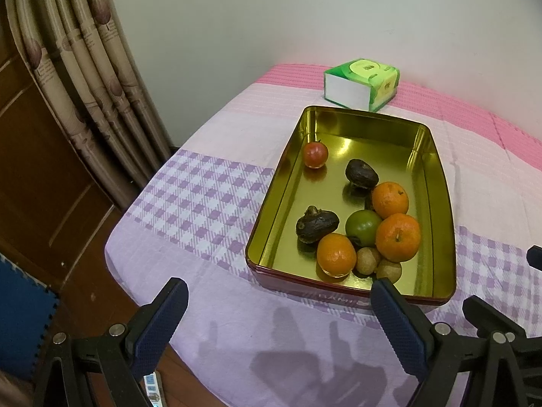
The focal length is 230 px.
Q1. Which is horizontally closer to the right edge of the image, the power strip or the red tomato at 315,154?
A1. the red tomato

Q2. If the power strip were put where the green fruit at 363,224 is and the green fruit at 363,224 where the power strip is, would the green fruit at 363,224 be moving toward the camera?
A2. no

Q3. In a Cartesian frame with y pointing up over the image, would subtracting the y of the red tomato at 315,154 from the y of the power strip give a positive or negative number?
A3. negative

Q4. Of the green tissue pack or the power strip, which would a left-moving sweep hit last?
A4. the power strip

